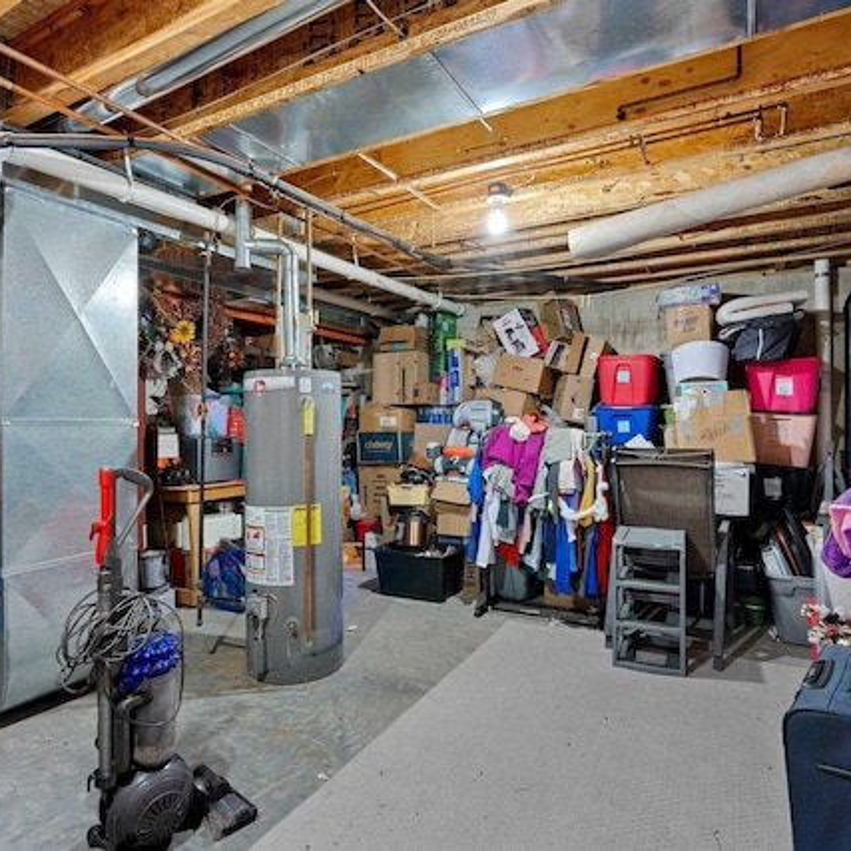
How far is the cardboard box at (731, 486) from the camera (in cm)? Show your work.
Edge pixels: (734, 462), (734, 517)
True span ~ 35.6 cm
Apparent span = 517 - 462 = 55 px
Focal length ~ 580 px
Distance = focal length * true span / apparent span = 580 * 35.6 / 55 = 375.4 cm
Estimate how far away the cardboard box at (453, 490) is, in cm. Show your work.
Edge pixels: (431, 493), (470, 500)
True span ~ 32.5 cm
Apparent span = sqrt((470 - 431)**2 + (500 - 493)**2) = 40 px
Distance = focal length * true span / apparent span = 580 * 32.5 / 40 = 471.2 cm
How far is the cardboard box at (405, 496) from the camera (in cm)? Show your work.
Edge pixels: (387, 495), (430, 496)
True span ~ 39.0 cm
Apparent span = sqrt((430 - 387)**2 + (496 - 495)**2) = 43 px
Distance = focal length * true span / apparent span = 580 * 39.0 / 43 = 526.0 cm
